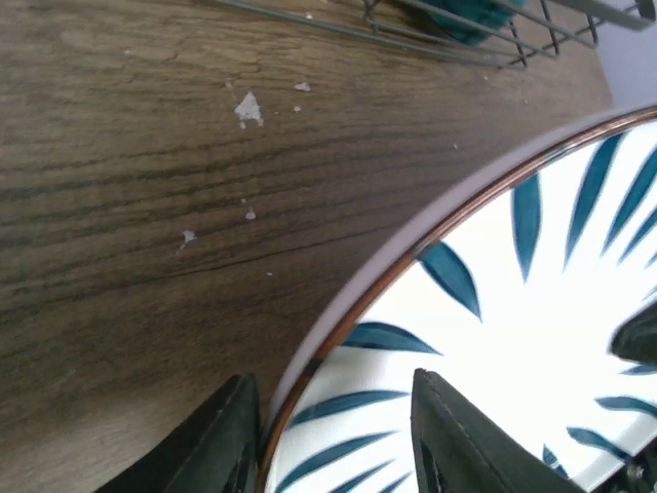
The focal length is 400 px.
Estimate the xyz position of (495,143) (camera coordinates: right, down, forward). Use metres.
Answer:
(0.145, -0.095, 0.356)

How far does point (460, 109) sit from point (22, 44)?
0.954 feet

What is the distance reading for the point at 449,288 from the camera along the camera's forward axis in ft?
0.349

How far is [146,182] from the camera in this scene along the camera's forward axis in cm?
17.2

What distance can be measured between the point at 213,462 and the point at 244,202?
0.150 meters

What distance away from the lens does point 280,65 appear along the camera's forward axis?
23.0 cm

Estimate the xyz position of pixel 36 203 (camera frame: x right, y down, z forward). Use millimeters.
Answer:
(-110, -17, 147)

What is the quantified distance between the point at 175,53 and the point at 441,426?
20.0 cm

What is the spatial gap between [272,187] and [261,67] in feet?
0.230

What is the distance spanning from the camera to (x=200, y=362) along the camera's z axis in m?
0.170

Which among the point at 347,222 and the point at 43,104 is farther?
the point at 347,222

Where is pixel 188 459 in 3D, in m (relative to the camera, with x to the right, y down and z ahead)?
(-0.020, 0.030, 0.057)

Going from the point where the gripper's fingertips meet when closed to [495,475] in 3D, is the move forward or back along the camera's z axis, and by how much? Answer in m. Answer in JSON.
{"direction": "back", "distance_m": 0.043}

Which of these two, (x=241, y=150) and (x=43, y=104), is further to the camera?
(x=241, y=150)

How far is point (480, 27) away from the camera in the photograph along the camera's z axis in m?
0.300

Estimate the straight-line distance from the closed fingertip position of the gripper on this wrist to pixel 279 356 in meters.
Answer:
0.101

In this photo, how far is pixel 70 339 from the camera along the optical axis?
145 mm

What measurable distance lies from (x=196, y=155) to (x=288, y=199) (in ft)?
0.168

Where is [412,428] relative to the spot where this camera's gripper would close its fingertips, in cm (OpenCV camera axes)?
(1.8, 0.6, -0.3)

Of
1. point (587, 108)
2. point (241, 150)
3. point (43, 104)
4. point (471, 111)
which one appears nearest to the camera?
point (43, 104)

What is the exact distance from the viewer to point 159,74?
186 millimetres

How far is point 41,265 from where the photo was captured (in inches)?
5.68

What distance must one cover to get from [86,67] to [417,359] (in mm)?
176

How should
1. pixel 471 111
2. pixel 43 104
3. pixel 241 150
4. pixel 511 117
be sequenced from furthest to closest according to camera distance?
pixel 511 117
pixel 471 111
pixel 241 150
pixel 43 104

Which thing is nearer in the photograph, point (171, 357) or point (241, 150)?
point (171, 357)

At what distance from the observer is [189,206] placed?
181 mm

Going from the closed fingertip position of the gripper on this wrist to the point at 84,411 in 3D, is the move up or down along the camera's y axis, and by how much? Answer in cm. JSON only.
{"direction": "down", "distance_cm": 2.3}
